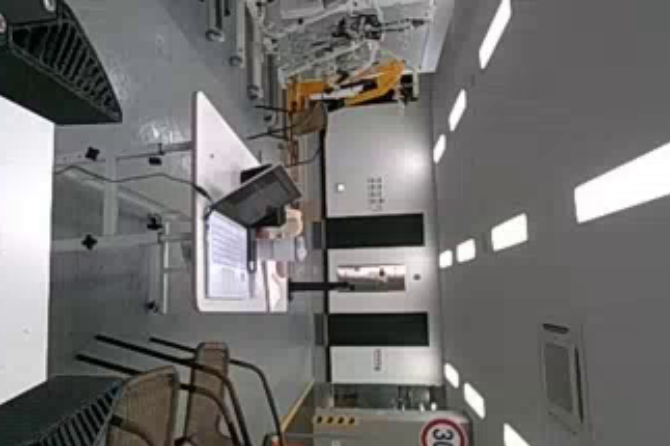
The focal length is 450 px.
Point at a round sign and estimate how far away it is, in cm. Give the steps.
Position in the image: (442, 436)
Endpoints: (422, 442), (467, 442)
Size in the image = 467 - 422 = 45 px
True size ~ 43.3 cm
Distance = focal length * true size / size in the image = 450 * 43.3 / 45 = 433.0 cm
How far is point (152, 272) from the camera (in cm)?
236.0
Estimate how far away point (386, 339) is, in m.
9.332
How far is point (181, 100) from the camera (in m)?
2.786
